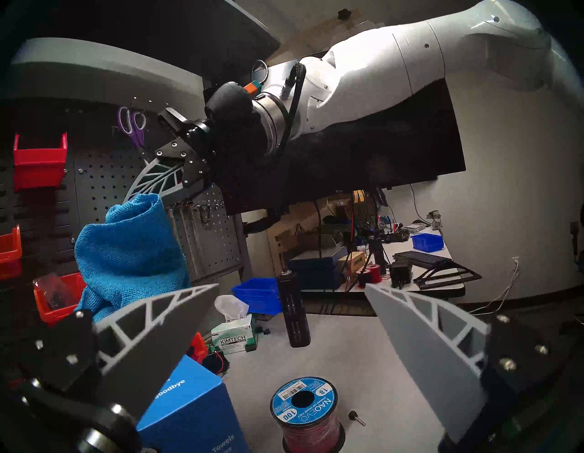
what depth is the point at (387, 274) at
A rough figure will do. 968 millimetres
what depth is the point at (93, 208) at
A rough figure will do. 432 millimetres
what depth is the point at (383, 434) at
A rough figure will do. 273 millimetres
what depth is the point at (417, 262) at
A rough figure will do. 1000 millimetres
